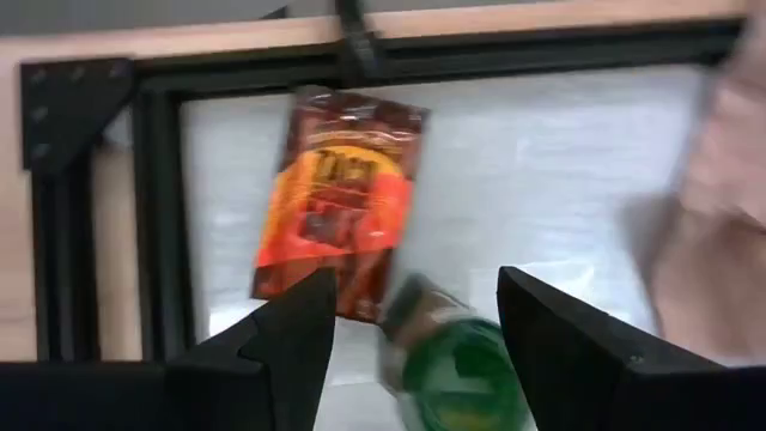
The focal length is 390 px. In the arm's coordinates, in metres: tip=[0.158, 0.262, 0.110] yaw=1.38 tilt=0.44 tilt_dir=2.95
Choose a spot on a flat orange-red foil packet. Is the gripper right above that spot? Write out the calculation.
Flat orange-red foil packet: pixel (339, 200)
Where the gripper would land: (404, 271)
Error right in the picture: about -0.036 m
Error up in the picture: about 0.039 m
Picture right, in the arm's axes = (cos(yaw), sin(yaw)) = (cos(1.38), sin(1.38)) = (0.190, 0.982)
Picture up, in the arm's axes = (-sin(yaw), cos(yaw)) = (-0.982, 0.190)
Move = error right * picture right + error up * picture up = -0.036 * (0.190, 0.982) + 0.039 * (-0.982, 0.190) = (-0.045, -0.028) m
Goal = tip + move = (0.158, 0.262) + (-0.045, -0.028) = (0.113, 0.234) m
Distance to move = sqrt((-0.045)^2 + (-0.028)^2) = 0.053 m
Lined up (within 0.02 m)? 0.053 >= 0.02, so no
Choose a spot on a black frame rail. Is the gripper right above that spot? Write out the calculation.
Black frame rail: pixel (157, 205)
Where the gripper would land: (404, 271)
Error right in the picture: about -0.137 m
Error up in the picture: about 0.036 m
Picture right, in the arm's axes = (cos(yaw), sin(yaw)) = (cos(1.38), sin(1.38)) = (0.190, 0.982)
Picture up, in the arm's axes = (-sin(yaw), cos(yaw)) = (-0.982, 0.190)
Move = error right * picture right + error up * picture up = -0.137 * (0.190, 0.982) + 0.036 * (-0.982, 0.190) = (-0.061, -0.128) m
Goal = tip + move = (0.158, 0.262) + (-0.061, -0.128) = (0.097, 0.134) m
Distance to move = sqrt((-0.061)^2 + (-0.128)^2) = 0.142 m
Lined up (within 0.02 m)? 0.142 >= 0.02, so no
